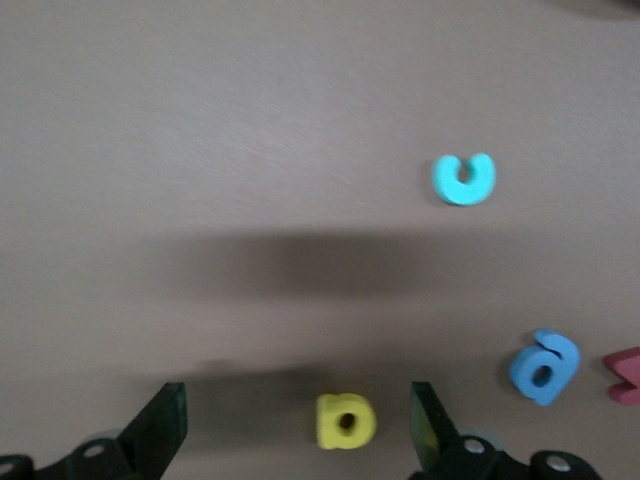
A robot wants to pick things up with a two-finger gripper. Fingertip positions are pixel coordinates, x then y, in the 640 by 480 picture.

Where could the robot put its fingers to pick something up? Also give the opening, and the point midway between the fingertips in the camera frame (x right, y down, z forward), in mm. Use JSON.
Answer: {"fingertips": [[506, 338], [575, 388]], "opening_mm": 45, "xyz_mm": [106, 58, 187]}

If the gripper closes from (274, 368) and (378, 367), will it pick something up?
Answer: No

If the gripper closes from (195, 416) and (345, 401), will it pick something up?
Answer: No

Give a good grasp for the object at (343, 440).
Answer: [[294, 420], [395, 417]]

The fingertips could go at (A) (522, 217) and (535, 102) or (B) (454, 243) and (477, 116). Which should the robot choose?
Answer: B

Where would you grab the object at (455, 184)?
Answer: [[459, 131], [463, 229]]

